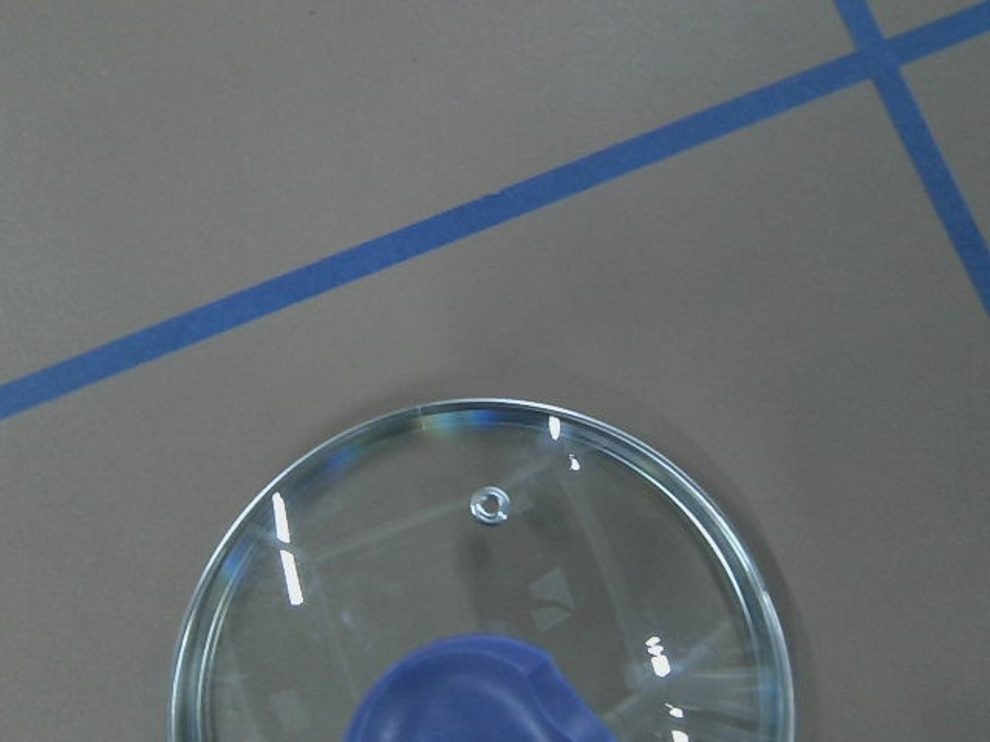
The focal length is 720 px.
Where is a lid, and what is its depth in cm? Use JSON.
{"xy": [497, 568], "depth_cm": 21.7}
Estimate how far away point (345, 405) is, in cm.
22.2
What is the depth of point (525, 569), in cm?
21.8
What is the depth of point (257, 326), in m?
0.22
